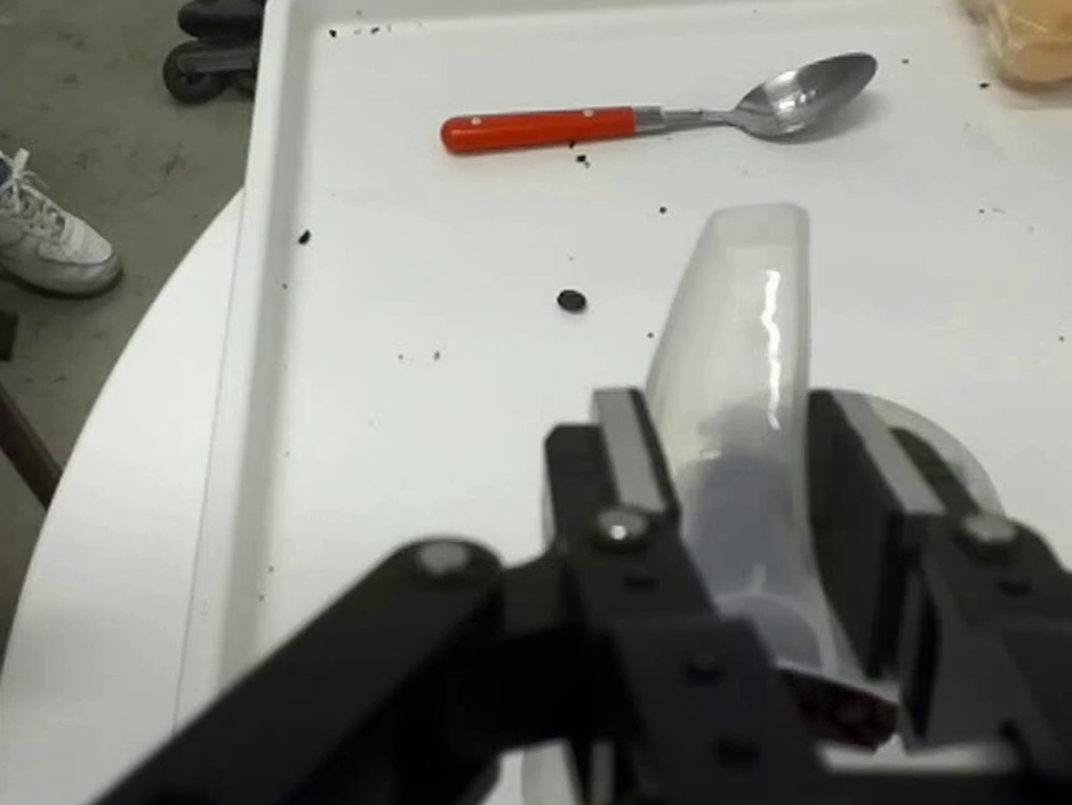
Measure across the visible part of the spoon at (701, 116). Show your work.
Actual span ≈ 17.3 cm
Opposite edges: (471, 154), (862, 91)
Span in the image = √((862 − 471)² + (154 − 91)²) = 396 px
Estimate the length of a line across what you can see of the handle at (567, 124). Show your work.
Actual span ≈ 8.6 cm
Opposite edges: (443, 138), (636, 117)
Span in the image = √((636 − 443)² + (138 − 117)²) = 194 px
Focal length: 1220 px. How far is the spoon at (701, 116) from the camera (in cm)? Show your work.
Depth = focal length × actual span / span in the image = 1220 × 17.3 / 396 = 53.3 cm
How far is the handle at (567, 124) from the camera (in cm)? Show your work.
Depth = focal length × actual span / span in the image = 1220 × 8.6 / 194 = 54.1 cm
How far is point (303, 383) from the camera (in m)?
0.471
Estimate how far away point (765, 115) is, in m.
0.538
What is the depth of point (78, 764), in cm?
38.9
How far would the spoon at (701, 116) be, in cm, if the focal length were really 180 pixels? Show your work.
Depth = focal length × actual span / span in the image = 180 × 17.3 / 396 = 7.9 cm
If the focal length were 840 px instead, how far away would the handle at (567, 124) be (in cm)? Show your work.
Depth = focal length × actual span / span in the image = 840 × 8.6 / 194 = 37.2 cm
